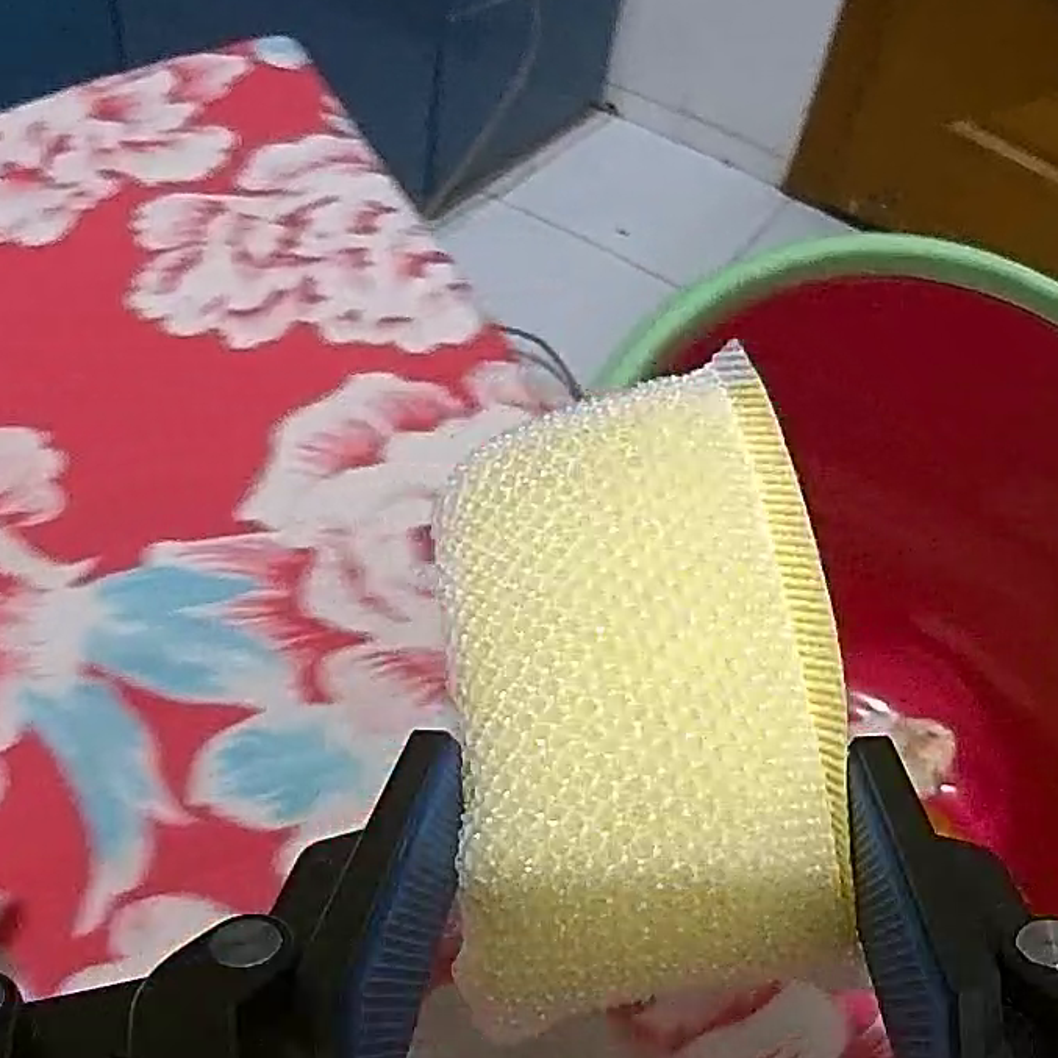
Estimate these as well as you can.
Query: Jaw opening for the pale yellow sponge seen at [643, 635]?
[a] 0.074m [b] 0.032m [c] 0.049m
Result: [c]
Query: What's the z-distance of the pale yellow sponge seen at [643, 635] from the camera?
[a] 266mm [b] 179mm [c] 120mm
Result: [c]
